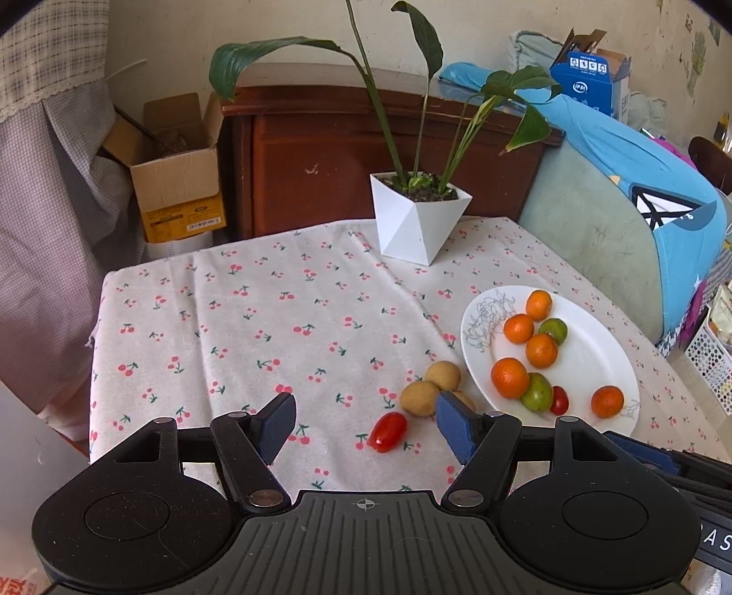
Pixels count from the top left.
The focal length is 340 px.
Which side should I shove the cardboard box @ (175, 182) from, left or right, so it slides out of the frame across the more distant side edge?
Left.
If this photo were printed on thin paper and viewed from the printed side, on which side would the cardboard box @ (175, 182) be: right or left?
Left.
